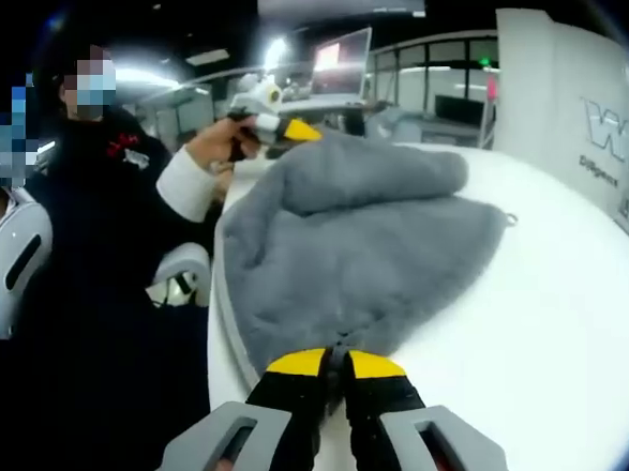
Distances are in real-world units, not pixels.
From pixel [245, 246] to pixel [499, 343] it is 22.0 cm.
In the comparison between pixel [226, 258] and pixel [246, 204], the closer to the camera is pixel [226, 258].
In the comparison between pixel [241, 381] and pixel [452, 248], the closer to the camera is pixel [241, 381].
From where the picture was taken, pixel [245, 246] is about 18.7 cm away.
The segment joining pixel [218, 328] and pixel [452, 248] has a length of 20.4 cm.
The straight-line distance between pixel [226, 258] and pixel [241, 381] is 10.0 cm.
